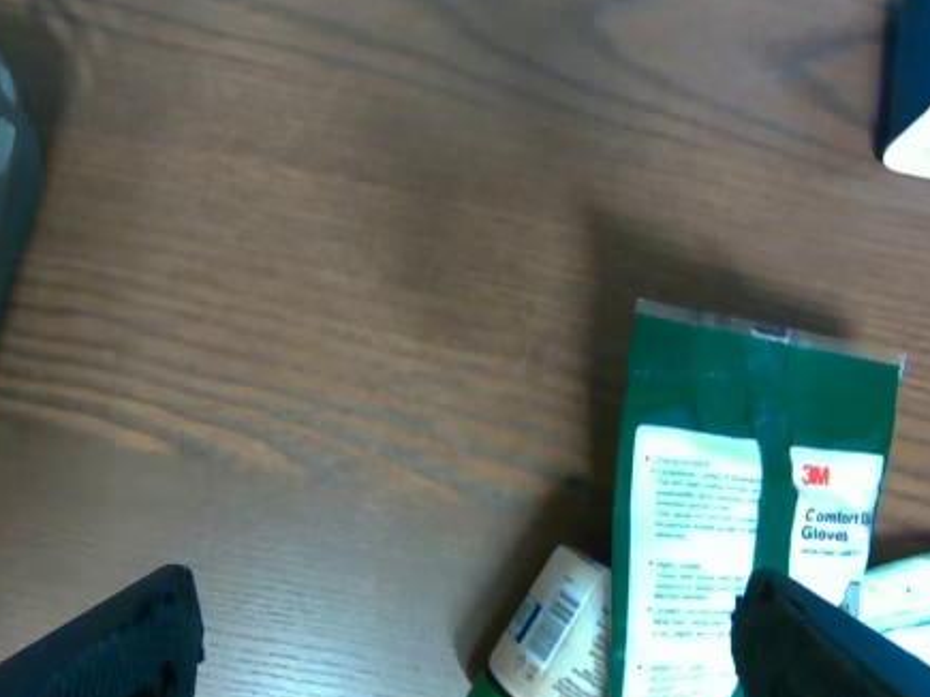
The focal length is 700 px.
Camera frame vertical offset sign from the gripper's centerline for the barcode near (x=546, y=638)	Down.
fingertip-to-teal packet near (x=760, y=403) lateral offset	Right: 11.3 cm.
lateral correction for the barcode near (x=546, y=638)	Right: 3.2 cm.
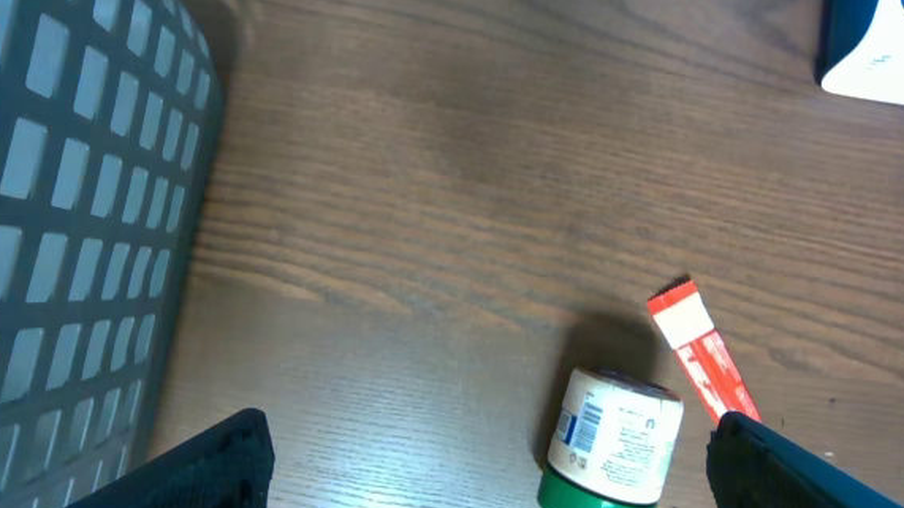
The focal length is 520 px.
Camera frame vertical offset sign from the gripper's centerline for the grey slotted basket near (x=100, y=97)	Up.
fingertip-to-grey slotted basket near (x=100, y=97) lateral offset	Left: 15.3 cm.
